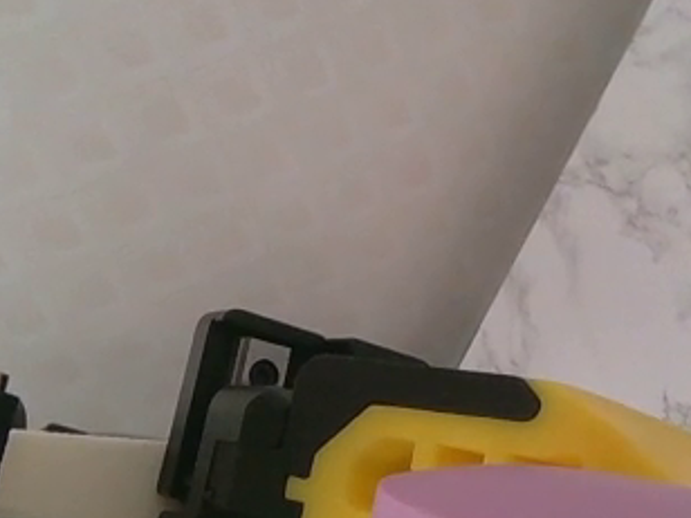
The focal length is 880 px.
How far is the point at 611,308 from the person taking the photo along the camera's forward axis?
21.72 inches

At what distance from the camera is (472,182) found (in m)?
0.704

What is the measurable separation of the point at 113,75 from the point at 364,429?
1.664ft

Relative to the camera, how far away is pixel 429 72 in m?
0.657

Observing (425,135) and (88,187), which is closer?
(88,187)

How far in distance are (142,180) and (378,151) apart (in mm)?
171

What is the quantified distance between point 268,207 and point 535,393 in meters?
0.554

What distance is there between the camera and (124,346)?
66.2 centimetres

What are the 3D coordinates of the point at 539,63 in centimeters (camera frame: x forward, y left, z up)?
(68.2, -15.2, 15.2)

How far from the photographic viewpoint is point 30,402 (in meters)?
0.656

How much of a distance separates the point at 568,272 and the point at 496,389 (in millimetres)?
506

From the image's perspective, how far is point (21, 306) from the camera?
62.7 centimetres

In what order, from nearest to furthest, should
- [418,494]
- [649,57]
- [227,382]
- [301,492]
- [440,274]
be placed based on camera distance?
[418,494]
[301,492]
[227,382]
[649,57]
[440,274]

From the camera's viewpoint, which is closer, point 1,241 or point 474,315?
point 1,241

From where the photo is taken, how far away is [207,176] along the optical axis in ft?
2.076

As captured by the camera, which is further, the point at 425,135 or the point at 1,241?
the point at 425,135

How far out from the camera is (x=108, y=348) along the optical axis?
65.9 cm

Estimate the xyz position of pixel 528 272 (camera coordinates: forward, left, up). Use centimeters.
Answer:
(64.5, -13.7, -1.0)

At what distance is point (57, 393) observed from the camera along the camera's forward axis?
25.99 inches

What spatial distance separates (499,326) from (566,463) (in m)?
0.558

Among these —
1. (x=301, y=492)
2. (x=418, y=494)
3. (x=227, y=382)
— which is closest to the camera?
(x=418, y=494)

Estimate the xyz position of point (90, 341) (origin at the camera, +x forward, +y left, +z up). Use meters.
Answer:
(0.653, 0.181, -0.061)

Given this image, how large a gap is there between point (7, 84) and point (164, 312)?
0.619 ft
